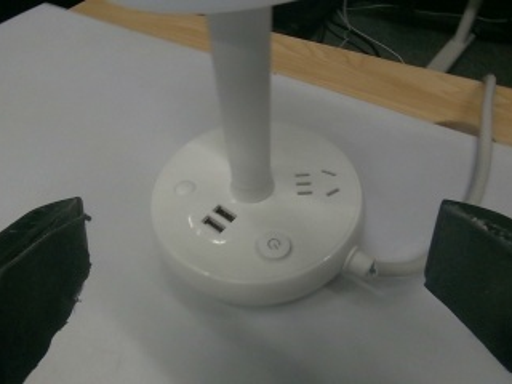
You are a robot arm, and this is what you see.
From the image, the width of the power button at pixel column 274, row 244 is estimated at 1.6 centimeters.
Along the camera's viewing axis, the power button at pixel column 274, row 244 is 16.6 centimeters out.
